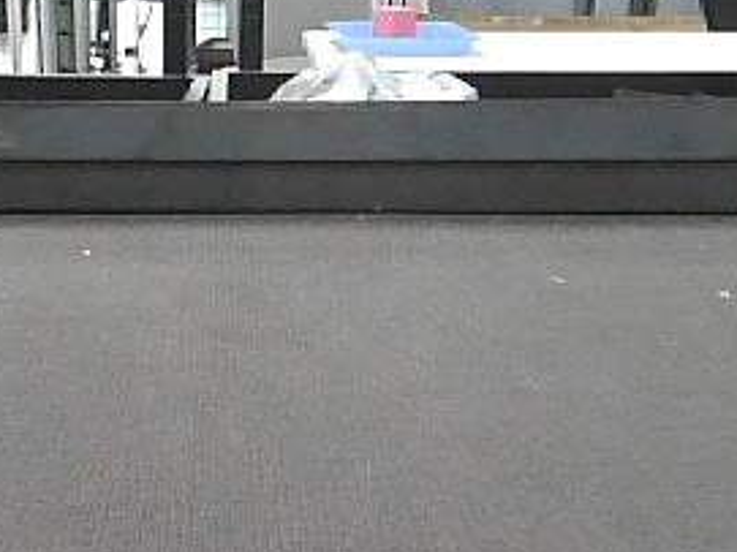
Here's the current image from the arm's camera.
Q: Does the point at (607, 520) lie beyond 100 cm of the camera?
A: no
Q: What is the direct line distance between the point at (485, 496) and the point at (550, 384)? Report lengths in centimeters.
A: 14.0
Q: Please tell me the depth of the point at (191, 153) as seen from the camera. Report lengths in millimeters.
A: 1032
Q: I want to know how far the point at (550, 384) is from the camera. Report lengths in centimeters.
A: 69.2
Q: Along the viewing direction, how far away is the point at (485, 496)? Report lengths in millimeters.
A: 564
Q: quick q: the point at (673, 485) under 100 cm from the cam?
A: yes
